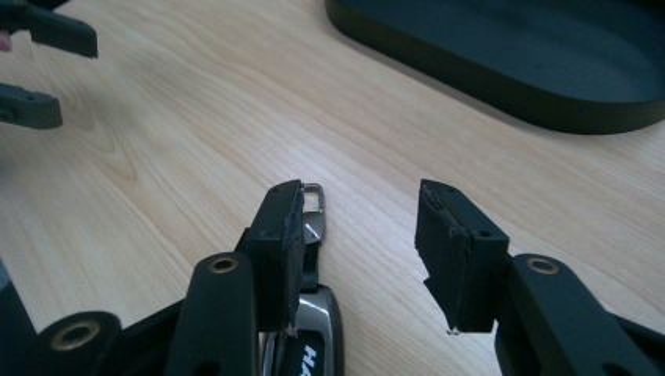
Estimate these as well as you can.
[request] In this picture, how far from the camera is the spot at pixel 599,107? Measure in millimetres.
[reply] 193 millimetres
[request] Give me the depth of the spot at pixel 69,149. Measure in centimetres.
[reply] 27.6 centimetres
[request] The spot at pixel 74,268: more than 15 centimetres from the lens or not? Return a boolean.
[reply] true
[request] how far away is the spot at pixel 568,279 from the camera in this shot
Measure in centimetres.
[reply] 6.3 centimetres
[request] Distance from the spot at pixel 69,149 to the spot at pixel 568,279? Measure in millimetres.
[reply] 338 millimetres
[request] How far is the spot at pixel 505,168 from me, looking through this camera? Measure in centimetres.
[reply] 21.1 centimetres
